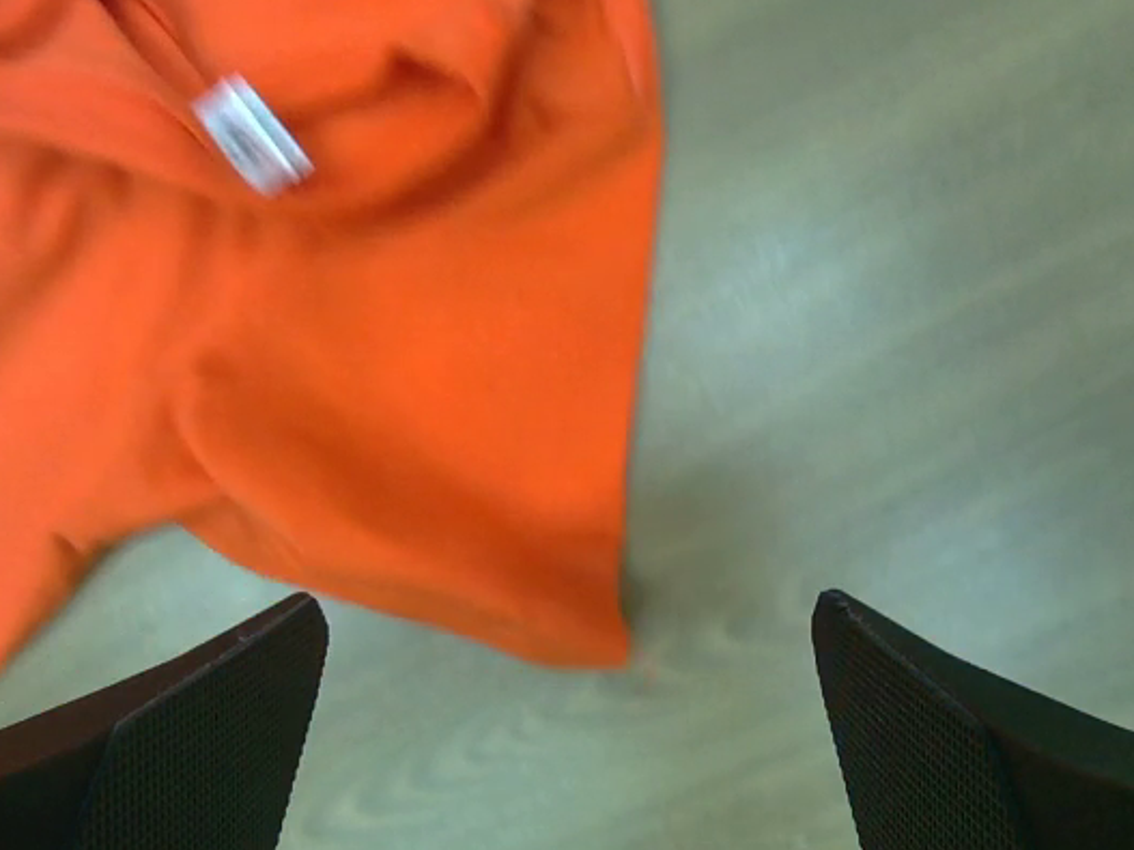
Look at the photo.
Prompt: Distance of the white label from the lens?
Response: 23.1 cm

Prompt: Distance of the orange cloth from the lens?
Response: 25.1 cm

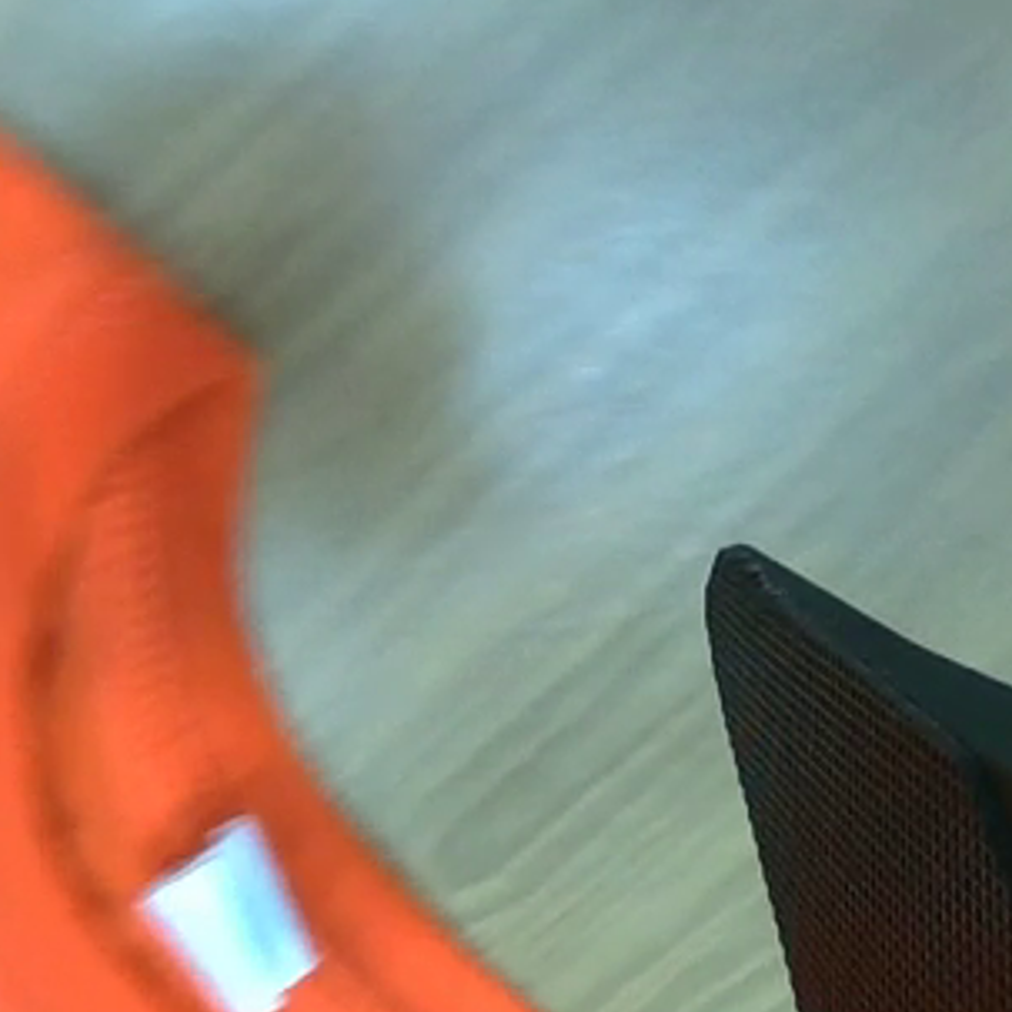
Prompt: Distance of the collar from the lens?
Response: 21.8 cm

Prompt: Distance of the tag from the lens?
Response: 20.5 cm

